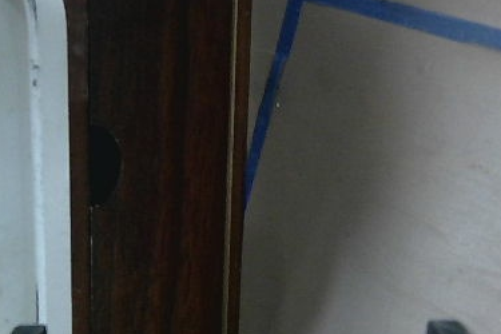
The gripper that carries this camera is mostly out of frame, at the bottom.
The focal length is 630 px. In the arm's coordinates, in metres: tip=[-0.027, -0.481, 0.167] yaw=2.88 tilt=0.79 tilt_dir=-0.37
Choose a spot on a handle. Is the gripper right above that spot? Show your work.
Handle: pixel (16, 3)
Spot straight below the gripper: (495, 227)
Error right in the picture ≈ -0.120 m
Error up in the picture ≈ 0.095 m
Picture right, in the arm's axes = (cos(yaw), sin(yaw)) = (cos(2.88), sin(2.88)) = (-0.966, 0.259)
Picture up, in the arm's axes = (-sin(yaw), cos(yaw)) = (-0.259, -0.966)
Move = error right × picture right + error up × picture up = -0.120 × (-0.966, 0.259) + 0.095 × (-0.259, -0.966) = (0.091, -0.123) m
Goal = tip + move = (-0.027, -0.481) + (0.091, -0.123) = (0.064, -0.604) m
Distance to move = √(0.091² + (-0.123)²) = 0.153 m
Lined up (within 0.02 m)? 0.153 ≥ 0.02, so no
